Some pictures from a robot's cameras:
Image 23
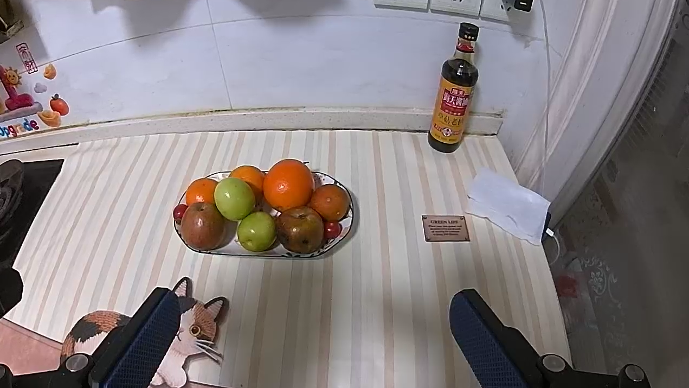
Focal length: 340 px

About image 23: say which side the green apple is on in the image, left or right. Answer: left
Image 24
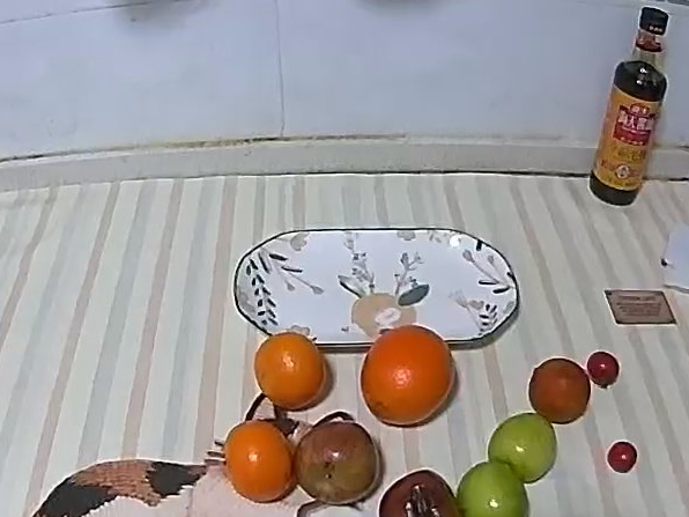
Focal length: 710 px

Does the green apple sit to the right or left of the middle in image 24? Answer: right
